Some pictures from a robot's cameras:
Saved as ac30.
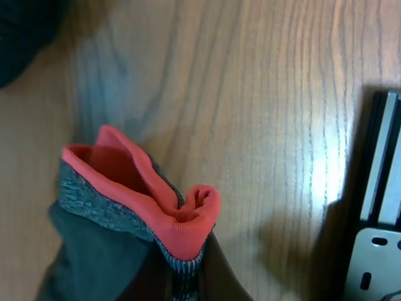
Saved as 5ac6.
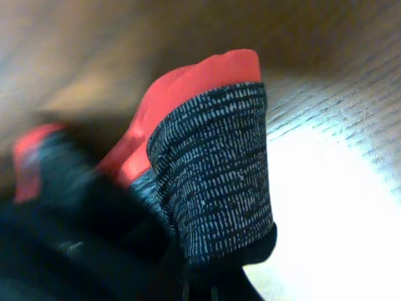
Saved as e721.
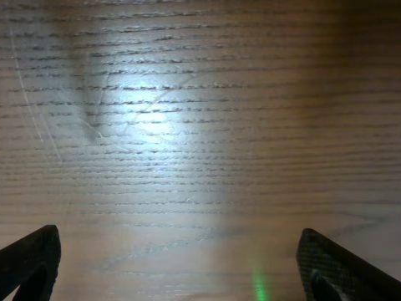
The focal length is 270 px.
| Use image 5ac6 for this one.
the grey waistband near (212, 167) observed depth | 0.071 metres. |
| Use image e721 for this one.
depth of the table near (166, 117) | 0.107 metres. |
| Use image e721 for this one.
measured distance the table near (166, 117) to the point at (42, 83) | 0.046 metres. |
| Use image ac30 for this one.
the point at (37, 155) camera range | 0.271 metres. |
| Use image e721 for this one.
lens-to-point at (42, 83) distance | 0.091 metres. |
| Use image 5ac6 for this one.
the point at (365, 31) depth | 0.091 metres. |
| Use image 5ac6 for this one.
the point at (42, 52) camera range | 0.130 metres. |
